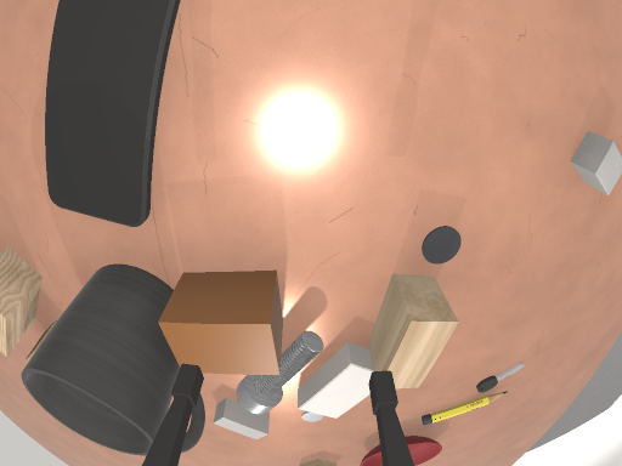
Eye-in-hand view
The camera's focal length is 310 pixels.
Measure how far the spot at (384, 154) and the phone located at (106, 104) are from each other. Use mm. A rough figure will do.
~132 millimeters

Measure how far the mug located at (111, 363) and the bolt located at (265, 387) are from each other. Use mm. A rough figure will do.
~106 millimeters

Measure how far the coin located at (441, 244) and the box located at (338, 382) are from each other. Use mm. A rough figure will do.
~110 millimeters

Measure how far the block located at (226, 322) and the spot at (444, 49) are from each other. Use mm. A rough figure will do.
~157 millimeters

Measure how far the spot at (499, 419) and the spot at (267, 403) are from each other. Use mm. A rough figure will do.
~311 millimeters

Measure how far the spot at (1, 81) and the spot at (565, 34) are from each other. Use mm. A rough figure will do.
~323 millimeters

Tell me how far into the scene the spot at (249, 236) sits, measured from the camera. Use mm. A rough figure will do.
~155 millimeters

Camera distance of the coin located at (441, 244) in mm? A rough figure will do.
~158 millimeters

